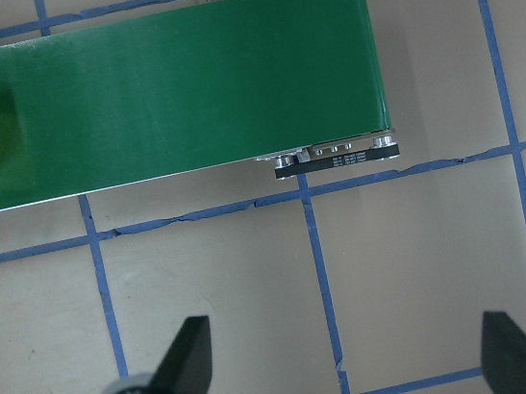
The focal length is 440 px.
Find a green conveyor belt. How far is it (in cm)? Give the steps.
Position in the image: (262, 72)
Edges: (164, 13), (196, 168)
Apparent span = √((196 - 164)² + (168 - 13)²) = 158 px
Physical span ≈ 14.8 cm
Depth = focal length × physical span / apparent span = 440 × 14.8 / 158 = 41.2 cm
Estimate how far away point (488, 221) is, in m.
0.500
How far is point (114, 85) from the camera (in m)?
0.415
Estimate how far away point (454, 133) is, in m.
0.495
